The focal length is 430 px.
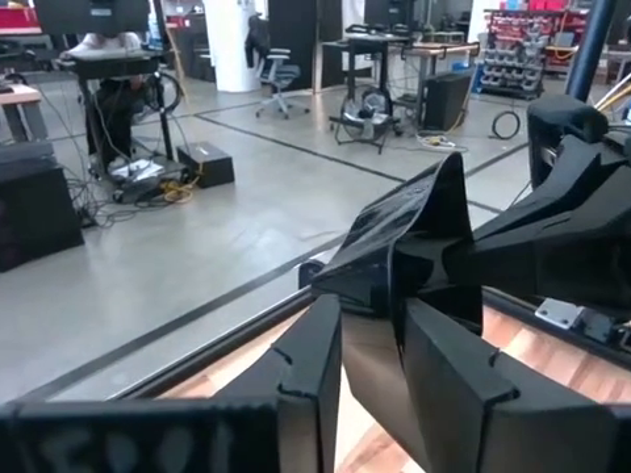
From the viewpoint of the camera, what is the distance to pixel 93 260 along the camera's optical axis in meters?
2.511

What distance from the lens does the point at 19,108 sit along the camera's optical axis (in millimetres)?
2628

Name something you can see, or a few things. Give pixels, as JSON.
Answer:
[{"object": "plate", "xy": [405, 250]}]

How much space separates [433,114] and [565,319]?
13.995ft

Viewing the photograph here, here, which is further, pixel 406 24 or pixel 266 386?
pixel 406 24

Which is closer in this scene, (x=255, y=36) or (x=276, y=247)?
(x=276, y=247)

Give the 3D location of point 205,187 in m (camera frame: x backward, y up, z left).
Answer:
(-3.467, 0.394, 0.875)

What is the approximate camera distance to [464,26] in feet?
15.863

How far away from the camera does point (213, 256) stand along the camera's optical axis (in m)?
2.539

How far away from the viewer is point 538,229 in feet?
0.538

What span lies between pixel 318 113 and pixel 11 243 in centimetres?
363.7

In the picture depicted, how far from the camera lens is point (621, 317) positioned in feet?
0.540

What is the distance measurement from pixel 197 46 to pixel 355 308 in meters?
6.140

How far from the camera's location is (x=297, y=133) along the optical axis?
15.662 ft

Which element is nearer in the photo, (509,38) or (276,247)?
(276,247)

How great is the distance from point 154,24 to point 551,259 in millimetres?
3806

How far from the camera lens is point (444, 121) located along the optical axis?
4502mm

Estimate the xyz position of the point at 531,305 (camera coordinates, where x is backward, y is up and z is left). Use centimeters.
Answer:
(-65.3, -10.9, -34.2)
